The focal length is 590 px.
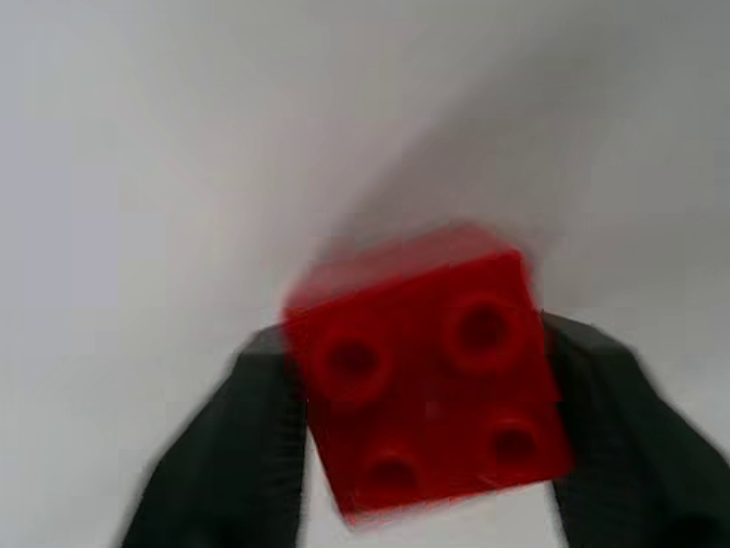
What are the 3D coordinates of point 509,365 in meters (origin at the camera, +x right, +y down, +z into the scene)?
(0.018, 0.012, 0.074)

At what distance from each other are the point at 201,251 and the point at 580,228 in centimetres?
6.7

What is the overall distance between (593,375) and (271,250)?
6.0 cm

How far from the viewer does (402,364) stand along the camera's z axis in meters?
0.077

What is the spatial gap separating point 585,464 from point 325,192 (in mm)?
61

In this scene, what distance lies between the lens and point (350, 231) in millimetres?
105

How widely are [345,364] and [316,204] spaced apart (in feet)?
0.118

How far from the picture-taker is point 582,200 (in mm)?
101

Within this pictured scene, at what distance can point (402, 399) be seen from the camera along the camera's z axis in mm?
78

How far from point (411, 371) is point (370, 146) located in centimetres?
4.3

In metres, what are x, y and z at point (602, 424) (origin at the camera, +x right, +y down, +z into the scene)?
(0.027, 0.017, 0.066)

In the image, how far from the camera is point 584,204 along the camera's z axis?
10.1 centimetres

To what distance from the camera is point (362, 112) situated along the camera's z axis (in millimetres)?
101

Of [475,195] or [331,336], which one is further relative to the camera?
[475,195]

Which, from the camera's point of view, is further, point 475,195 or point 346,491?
point 475,195

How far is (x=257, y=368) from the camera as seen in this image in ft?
0.252

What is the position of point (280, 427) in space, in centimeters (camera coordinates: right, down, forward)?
(-1.0, 1.8, 7.0)

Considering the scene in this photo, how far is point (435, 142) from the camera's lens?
0.101 m

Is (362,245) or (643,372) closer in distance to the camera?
(643,372)

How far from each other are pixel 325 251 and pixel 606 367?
5.3cm

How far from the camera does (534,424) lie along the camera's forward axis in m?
0.075
